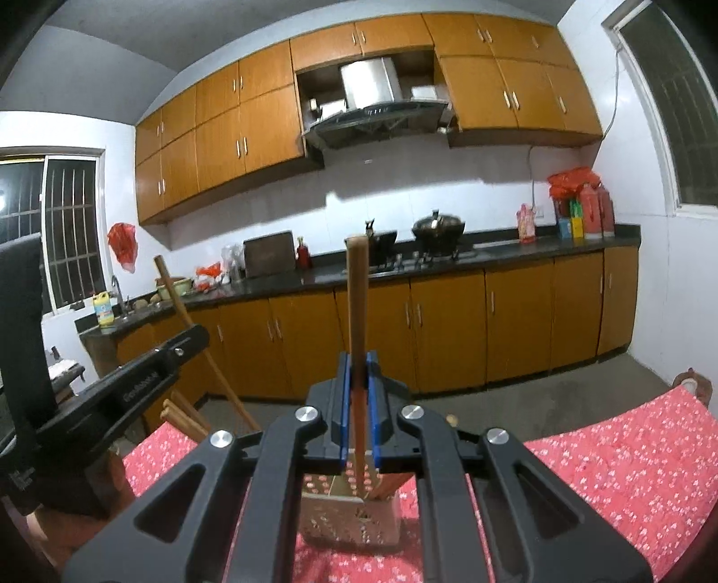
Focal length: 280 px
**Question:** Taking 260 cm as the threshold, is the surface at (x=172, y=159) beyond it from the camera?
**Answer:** No

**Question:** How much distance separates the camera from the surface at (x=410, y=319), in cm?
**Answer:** Around 136.1 cm

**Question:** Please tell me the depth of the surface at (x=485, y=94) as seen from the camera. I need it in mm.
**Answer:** Around 1185 mm

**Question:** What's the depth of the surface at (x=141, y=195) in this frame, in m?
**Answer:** Around 1.692 m

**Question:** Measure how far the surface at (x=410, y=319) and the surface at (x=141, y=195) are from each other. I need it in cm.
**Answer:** Around 233.1 cm

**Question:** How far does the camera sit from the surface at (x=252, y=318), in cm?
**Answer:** Around 150.0 cm

